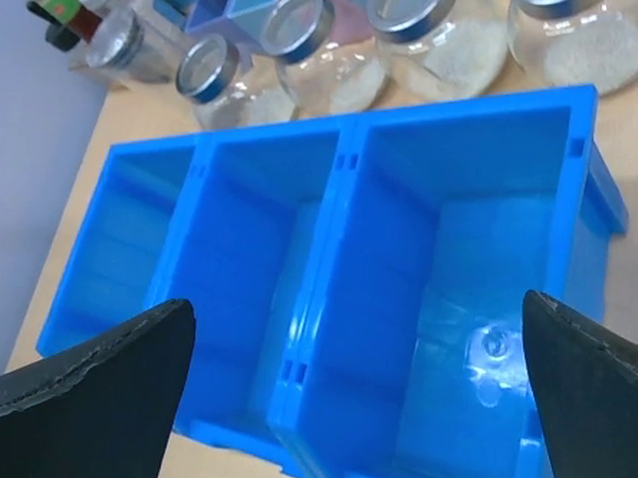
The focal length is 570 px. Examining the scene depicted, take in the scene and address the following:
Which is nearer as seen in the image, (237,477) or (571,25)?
(571,25)

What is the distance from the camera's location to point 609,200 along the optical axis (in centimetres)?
31.1

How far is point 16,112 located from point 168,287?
53.8cm

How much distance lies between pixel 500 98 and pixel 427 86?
5.15 inches

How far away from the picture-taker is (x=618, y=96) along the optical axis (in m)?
0.377

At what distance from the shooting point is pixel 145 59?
1.819 feet

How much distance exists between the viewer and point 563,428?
0.108m

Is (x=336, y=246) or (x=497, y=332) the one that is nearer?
(x=336, y=246)

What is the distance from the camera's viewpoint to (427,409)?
1.268 feet

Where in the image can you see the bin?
(347, 129)

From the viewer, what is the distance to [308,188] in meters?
0.501

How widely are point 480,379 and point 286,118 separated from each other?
315 mm

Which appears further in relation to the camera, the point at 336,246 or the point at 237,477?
the point at 237,477

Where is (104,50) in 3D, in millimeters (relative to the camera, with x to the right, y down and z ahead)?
(-201, -178, 554)

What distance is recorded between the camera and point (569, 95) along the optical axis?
0.278m

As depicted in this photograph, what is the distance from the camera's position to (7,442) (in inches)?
3.29

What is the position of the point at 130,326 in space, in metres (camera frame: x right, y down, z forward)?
(-0.040, 0.019, 0.126)

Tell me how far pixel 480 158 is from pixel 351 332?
0.450ft
